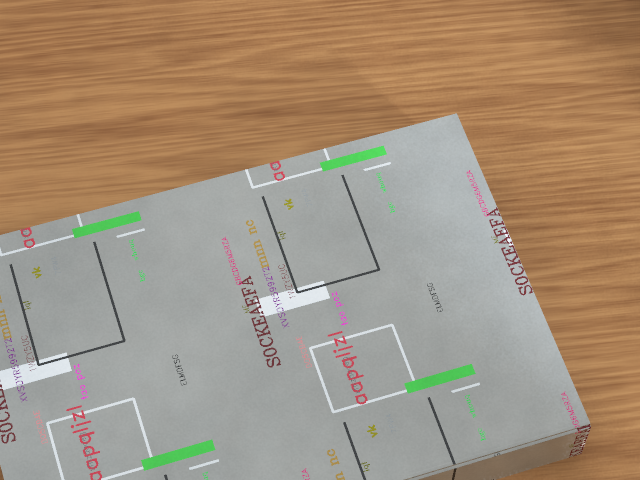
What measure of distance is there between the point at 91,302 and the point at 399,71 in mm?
161

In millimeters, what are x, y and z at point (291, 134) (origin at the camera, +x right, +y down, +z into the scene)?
(-11, -40, 700)

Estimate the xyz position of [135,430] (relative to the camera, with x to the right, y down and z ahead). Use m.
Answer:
(-0.062, 0.064, 0.613)

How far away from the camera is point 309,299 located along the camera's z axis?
25.15 inches

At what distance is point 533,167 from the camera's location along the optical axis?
2.281 ft

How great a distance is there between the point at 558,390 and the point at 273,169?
0.131m

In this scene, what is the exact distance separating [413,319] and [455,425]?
0.042 m

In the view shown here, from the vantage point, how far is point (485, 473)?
0.624 m

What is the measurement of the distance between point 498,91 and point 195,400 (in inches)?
7.19

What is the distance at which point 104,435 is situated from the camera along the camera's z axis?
24.11 inches

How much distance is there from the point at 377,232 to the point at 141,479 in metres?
0.123

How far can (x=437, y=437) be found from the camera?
614 millimetres

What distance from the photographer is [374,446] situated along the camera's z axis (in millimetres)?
612

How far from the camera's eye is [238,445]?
2.006 ft

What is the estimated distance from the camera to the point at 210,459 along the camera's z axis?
23.97 inches

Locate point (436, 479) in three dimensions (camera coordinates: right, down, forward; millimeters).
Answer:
(39, 80, 613)

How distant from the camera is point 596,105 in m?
0.710
